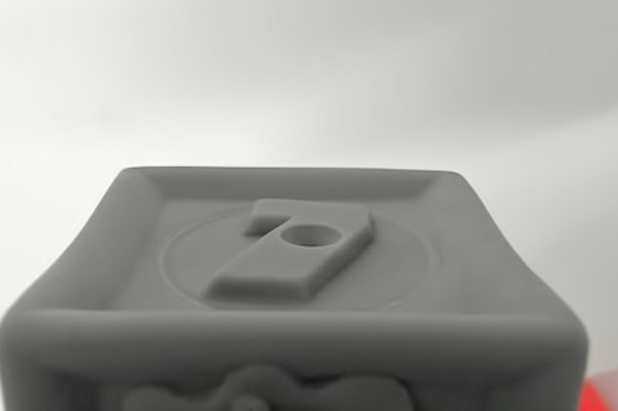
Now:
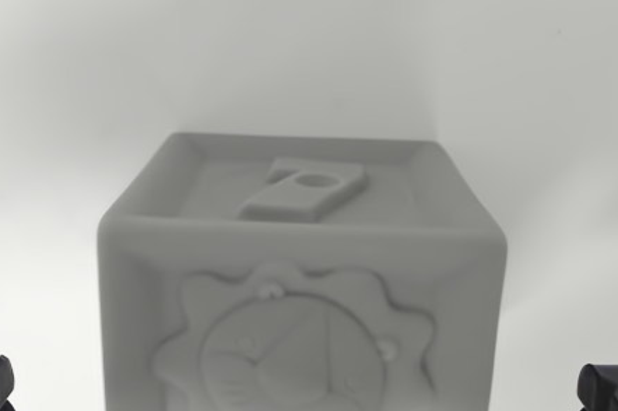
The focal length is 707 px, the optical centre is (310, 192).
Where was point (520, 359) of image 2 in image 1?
[334, 119]
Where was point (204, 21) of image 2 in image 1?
out of view
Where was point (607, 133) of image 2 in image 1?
out of view
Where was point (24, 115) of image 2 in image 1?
out of view
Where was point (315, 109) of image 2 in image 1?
out of view
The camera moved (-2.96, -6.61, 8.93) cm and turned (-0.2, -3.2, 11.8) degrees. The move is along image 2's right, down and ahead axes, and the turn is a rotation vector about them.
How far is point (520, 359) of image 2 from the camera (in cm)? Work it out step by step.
Same point in image 1: (334, 119)
Lens distortion: small
With the camera's turn undone = (334, 119) rotated by (0.2, 3.2, -11.8) degrees = (358, 109)
Parallax in y = 109 - 359 = -250 px
Pixels from centre = 109 - 192 = -83 px
Depth = (focal length * move down - pixels from centre * move ahead) / parallax = (707 * (-6.61) - (-83) * 8.93) / (-250) = (-4673.27 - (-741.19)) / (-250) = -3932.08 / (-250) = 15.7 cm
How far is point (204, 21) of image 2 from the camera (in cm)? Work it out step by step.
Same point in image 1: out of view, so can't triangulate
Depth by eye ≈ 13.5 cm
